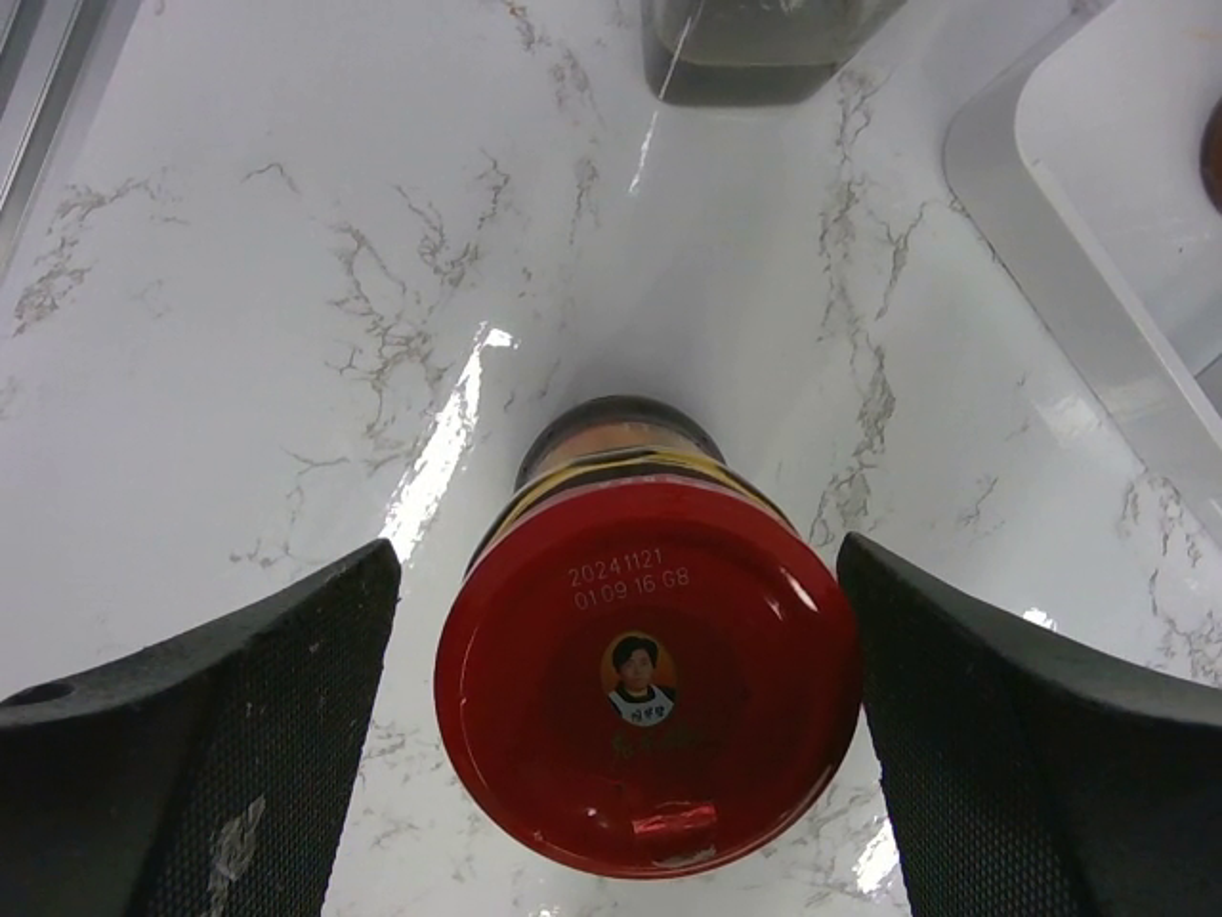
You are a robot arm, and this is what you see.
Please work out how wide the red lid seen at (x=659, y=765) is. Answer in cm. 6.4
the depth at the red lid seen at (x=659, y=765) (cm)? 11.4
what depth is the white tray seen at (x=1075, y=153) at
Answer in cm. 22.8
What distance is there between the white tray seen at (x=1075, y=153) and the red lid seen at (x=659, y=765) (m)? 0.225
